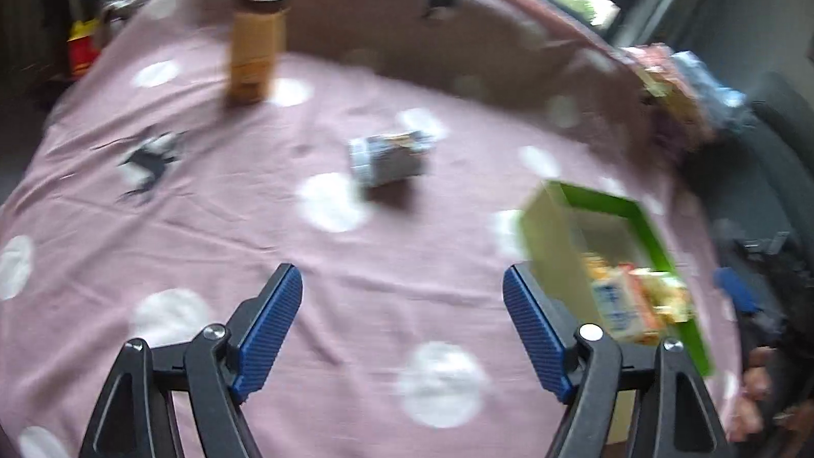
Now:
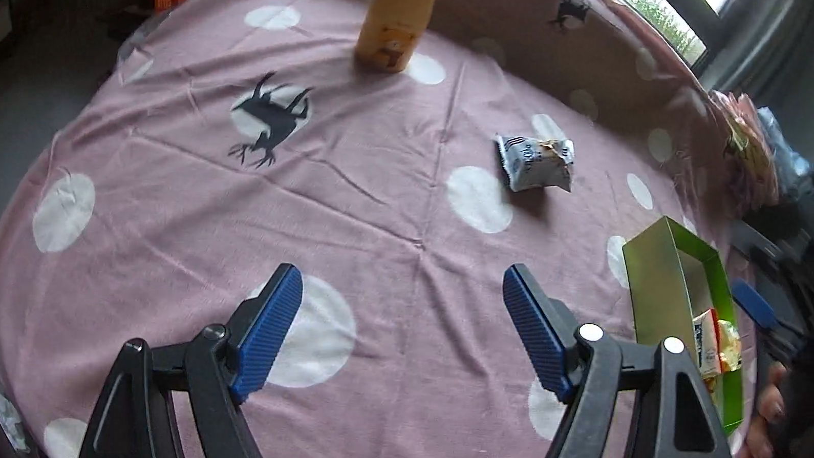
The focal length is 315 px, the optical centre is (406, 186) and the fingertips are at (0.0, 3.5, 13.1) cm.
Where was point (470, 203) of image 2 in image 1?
[322, 207]
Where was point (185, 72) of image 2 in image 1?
[88, 138]
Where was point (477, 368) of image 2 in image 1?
[333, 358]
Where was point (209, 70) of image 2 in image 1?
[106, 132]
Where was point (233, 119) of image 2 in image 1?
[120, 172]
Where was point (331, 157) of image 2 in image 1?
[197, 189]
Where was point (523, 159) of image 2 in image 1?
[372, 156]
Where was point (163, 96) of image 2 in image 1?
[72, 161]
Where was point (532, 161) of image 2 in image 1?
[381, 156]
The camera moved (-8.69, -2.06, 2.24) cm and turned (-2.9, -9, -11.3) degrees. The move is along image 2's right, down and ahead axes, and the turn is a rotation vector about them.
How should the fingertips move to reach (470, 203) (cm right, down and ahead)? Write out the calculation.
Same point in image 1: (322, 207)
Lens distortion: small
Corrected for the turn = (322, 207) rotated by (2.9, 9, 11.3) degrees = (372, 179)
Disparity in x = 372 - 470 = -98 px
Pixels from centre = 372 - 406 = -34 px
Depth = (focal length * move right - pixels from centre * move ahead) / disparity = (315 * (-8.69) - (-34) * 2.24) / (-98) = (-2737.35 - (-76.16)) / (-98) = -2661.19 / (-98) = 27.2 cm
Right of the camera = (x - centre x) * depth / focal length = (470 - 406) * 27.2 / 315 = 5.5 cm
Down from the camera = (y - centre y) * depth / focal length = (203 - 186) * 27.2 / 315 = 1.5 cm
Offset = (right, down, depth) - fingertips = (5.5, 1.5, 27.2) - (0.0, 3.5, 13.1) = (5.5, -2.0, 14.1) cm
Would closing now pinch that exact spot? no
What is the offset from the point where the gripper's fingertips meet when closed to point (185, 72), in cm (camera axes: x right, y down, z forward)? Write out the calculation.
Same point in image 1: (88, 138)
Lens distortion: too large to triangulate
Depth by eye ~ 22.2 cm
Right of the camera ~ -20.3 cm
Down from the camera ~ -10.5 cm
Offset = (right, down, depth) - fingertips = (-20.3, -10.5, 22.2) - (0.0, 3.5, 13.1) = (-20.3, -14.0, 9.1) cm
Would closing now pinch that exact spot? no
